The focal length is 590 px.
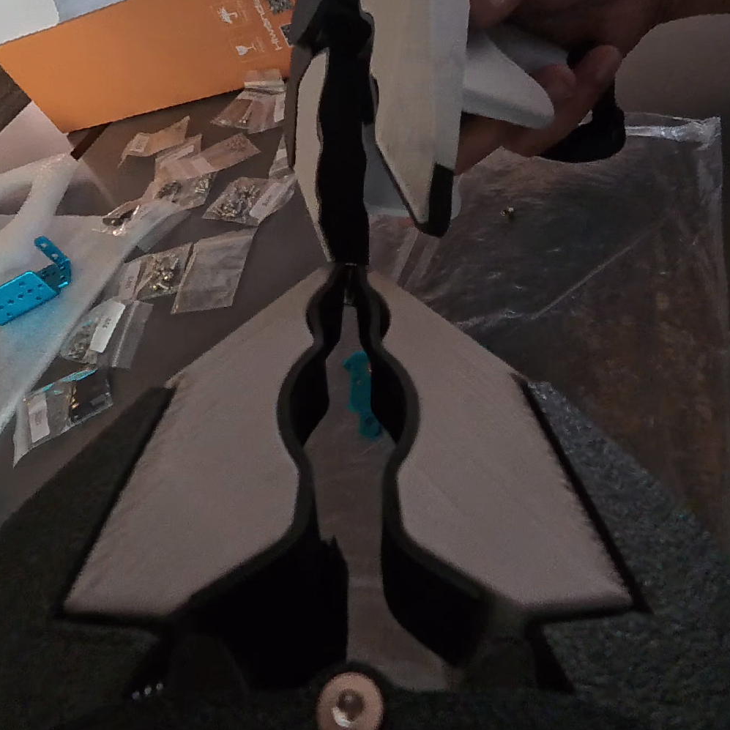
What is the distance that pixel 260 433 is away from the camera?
3.40 inches

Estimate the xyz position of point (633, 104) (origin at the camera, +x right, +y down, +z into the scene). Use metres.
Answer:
(0.137, -0.134, 0.295)

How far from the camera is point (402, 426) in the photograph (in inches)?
4.02

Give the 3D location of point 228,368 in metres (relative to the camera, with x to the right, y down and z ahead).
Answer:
(-0.023, 0.000, 0.099)

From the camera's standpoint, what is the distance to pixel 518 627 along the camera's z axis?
6.5cm

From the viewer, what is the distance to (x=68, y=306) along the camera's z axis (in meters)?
0.36

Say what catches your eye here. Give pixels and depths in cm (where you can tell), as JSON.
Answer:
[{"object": "small metal fastener", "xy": [350, 289]}, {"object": "orange box", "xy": [150, 58], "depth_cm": 43.9}]

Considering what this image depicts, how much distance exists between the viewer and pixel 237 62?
1.410 feet

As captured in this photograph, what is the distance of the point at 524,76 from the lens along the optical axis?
0.566 feet

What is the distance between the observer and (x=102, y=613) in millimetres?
65

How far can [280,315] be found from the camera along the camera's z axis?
11.3cm
